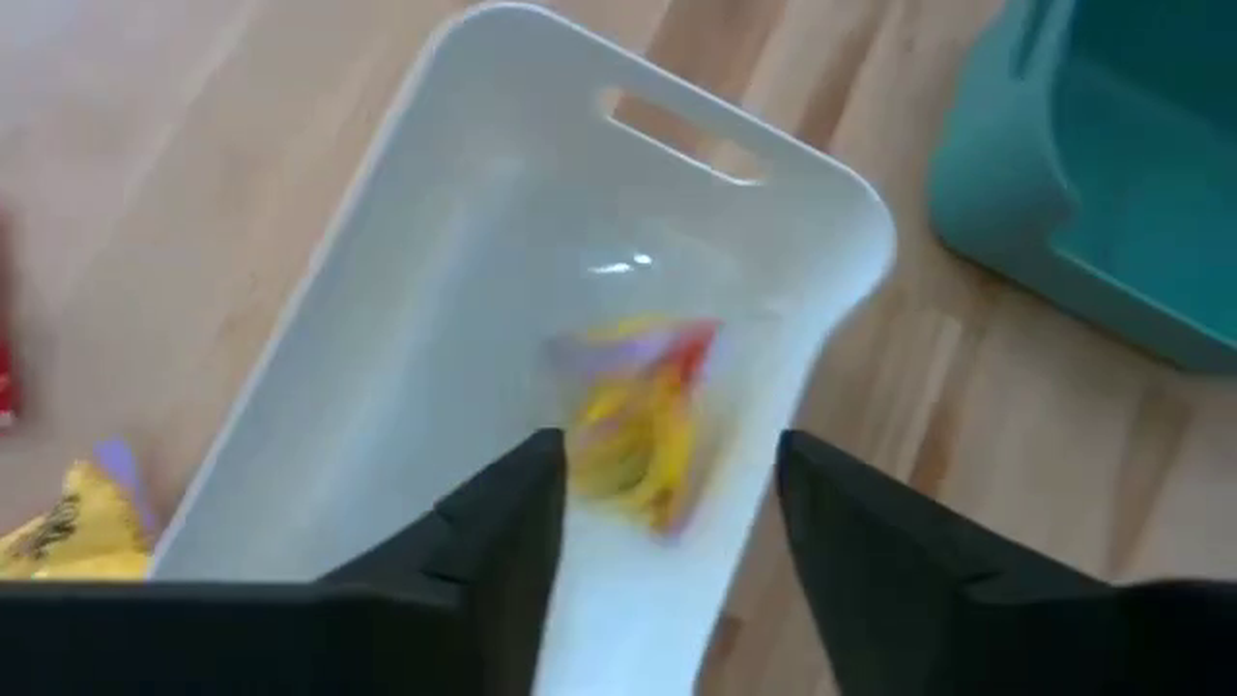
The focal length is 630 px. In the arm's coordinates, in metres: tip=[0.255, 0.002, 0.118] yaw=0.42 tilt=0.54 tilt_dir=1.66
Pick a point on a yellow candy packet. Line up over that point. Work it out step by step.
Yellow candy packet: at (84, 542)
Where the gripper would land: (590, 458)
Offset right in the image ~ -0.161 m
Offset up in the image ~ -0.025 m
Image right, in the arm's axes = (cos(yaw), sin(yaw)) = (cos(0.42), sin(0.42)) = (0.913, 0.408)
Image up, in the arm's axes = (-sin(yaw), cos(yaw)) = (-0.408, 0.913)
Move = offset right * image right + offset up * image up = -0.161 * (0.913, 0.408) + (-0.025) * (-0.408, 0.913) = (-0.137, -0.089) m
Goal = tip + move = (0.255, 0.002) + (-0.137, -0.089) = (0.118, -0.087) m
Distance to move = sqrt((-0.137)**2 + (-0.089)**2) = 0.163 m
Lined up before the move (within 0.02 m)? 0.163 >= 0.02, so no
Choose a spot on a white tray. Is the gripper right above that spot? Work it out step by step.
White tray: at (530, 225)
Where the gripper would land: (590, 458)
Offset right in the image ~ -0.022 m
Offset up in the image ~ 0.088 m
Image right, in the arm's axes = (cos(yaw), sin(yaw)) = (cos(0.42), sin(0.42)) = (0.913, 0.408)
Image up, in the arm's axes = (-sin(yaw), cos(yaw)) = (-0.408, 0.913)
Move = offset right * image right + offset up * image up = -0.022 * (0.913, 0.408) + 0.088 * (-0.408, 0.913) = (-0.056, 0.071) m
Goal = tip + move = (0.255, 0.002) + (-0.056, 0.071) = (0.199, 0.073) m
Distance to move = sqrt((-0.056)**2 + 0.071**2) = 0.090 m
Lined up (within 0.02 m)? 0.090 >= 0.02, so no
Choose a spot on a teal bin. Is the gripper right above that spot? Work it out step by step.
Teal bin: at (1054, 200)
Where the gripper would land: (590, 458)
Offset right in the image ~ 0.143 m
Offset up in the image ~ 0.082 m
Image right, in the arm's axes = (cos(yaw), sin(yaw)) = (cos(0.42), sin(0.42)) = (0.913, 0.408)
Image up, in the arm's axes = (-sin(yaw), cos(yaw)) = (-0.408, 0.913)
Move = offset right * image right + offset up * image up = 0.143 * (0.913, 0.408) + 0.082 * (-0.408, 0.913) = (0.097, 0.133) m
Goal = tip + move = (0.255, 0.002) + (0.097, 0.133) = (0.352, 0.135) m
Distance to move = sqrt(0.097**2 + 0.133**2) = 0.165 m
Lined up (within 0.02 m)? 0.165 >= 0.02, so no
